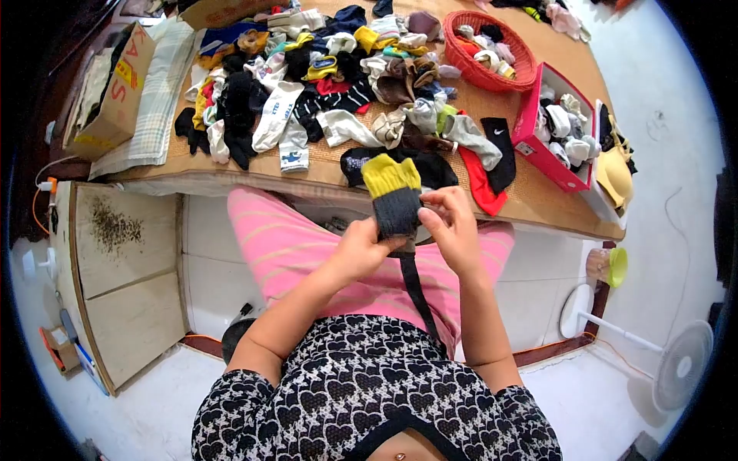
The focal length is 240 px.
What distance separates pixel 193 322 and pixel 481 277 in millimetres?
1362

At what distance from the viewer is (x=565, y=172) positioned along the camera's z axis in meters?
0.450

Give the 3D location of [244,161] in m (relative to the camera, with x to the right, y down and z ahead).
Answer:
(-0.282, -0.149, 0.466)

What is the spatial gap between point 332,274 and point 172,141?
606mm

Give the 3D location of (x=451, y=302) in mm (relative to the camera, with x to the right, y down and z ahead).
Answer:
(164, 151, 446)

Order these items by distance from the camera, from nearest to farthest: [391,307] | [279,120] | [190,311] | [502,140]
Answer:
[391,307], [279,120], [502,140], [190,311]

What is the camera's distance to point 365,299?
383mm

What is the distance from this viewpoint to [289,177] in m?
0.487

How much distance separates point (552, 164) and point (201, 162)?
2.891 ft

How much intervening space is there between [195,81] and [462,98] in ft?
2.441

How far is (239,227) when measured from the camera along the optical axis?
47.2cm

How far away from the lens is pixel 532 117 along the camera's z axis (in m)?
0.429

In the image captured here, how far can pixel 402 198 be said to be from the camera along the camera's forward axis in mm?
314

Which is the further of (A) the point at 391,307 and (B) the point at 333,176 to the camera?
(B) the point at 333,176

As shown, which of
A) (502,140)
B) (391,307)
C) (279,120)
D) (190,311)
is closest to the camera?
(391,307)

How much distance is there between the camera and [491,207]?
497mm

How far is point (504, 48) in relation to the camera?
45.8 cm

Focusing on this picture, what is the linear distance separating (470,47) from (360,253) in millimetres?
602

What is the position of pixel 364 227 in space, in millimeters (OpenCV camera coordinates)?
(-7, -1, 316)

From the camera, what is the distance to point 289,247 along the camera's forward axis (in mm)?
467

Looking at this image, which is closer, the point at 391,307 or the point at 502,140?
the point at 391,307

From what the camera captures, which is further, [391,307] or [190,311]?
[190,311]

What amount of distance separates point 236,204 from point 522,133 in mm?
707
